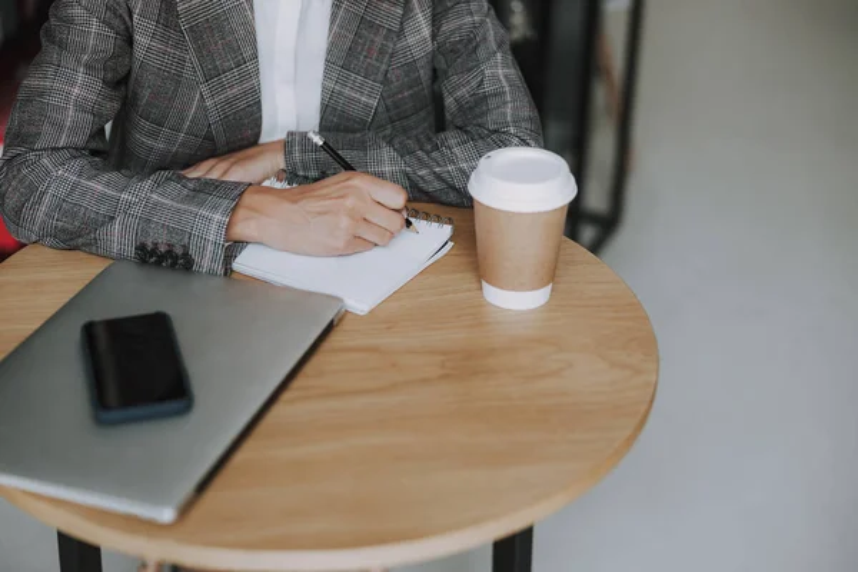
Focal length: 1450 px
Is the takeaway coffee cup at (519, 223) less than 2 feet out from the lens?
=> no
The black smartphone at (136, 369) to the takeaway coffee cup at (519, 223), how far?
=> approx. 1.1 feet
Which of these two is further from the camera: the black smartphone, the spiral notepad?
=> the spiral notepad
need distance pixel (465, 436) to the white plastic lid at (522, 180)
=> approx. 0.8 feet
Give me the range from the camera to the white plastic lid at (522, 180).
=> approx. 3.9 feet
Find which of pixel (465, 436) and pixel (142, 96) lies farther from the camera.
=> pixel (142, 96)
